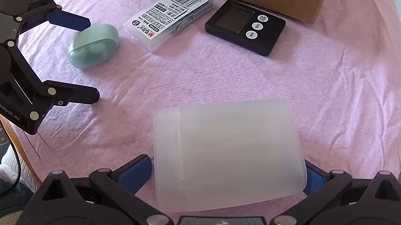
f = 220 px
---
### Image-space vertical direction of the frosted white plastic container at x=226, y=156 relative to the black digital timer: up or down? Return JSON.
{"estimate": "down"}

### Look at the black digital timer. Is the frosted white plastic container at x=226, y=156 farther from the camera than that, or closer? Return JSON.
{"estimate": "closer"}

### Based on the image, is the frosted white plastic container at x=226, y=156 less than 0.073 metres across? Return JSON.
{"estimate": true}

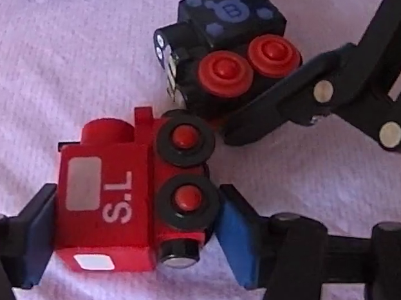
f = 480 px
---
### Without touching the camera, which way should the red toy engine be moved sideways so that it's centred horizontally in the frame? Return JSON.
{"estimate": "right"}

